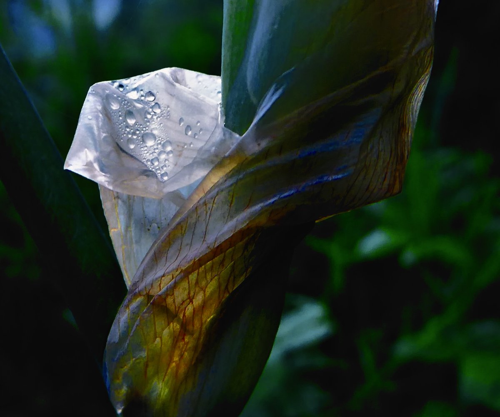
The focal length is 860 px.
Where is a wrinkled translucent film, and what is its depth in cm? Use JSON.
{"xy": [148, 152], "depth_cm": 11.9}
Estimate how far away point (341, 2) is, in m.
0.105
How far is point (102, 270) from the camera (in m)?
0.110
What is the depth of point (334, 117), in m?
0.106
